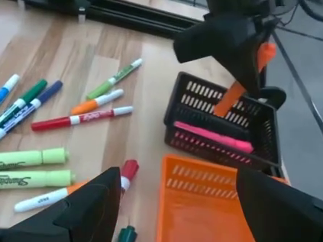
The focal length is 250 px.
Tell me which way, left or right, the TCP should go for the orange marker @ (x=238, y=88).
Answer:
right
